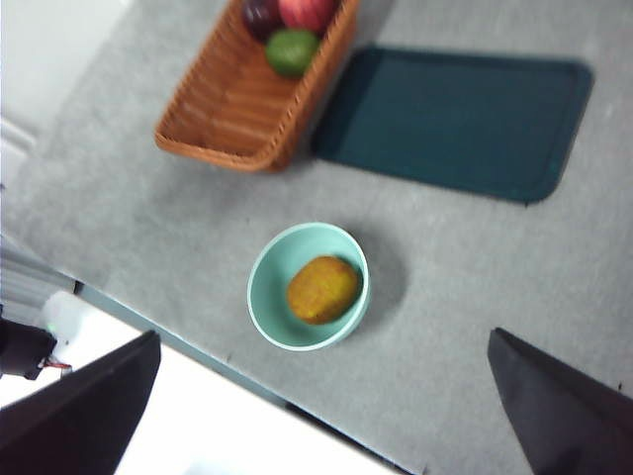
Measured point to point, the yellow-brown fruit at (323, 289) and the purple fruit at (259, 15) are 36.8 cm apart.
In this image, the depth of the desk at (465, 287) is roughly 40.5 cm.
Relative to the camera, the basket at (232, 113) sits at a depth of 59.3 cm.
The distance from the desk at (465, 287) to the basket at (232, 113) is 37.6 cm.
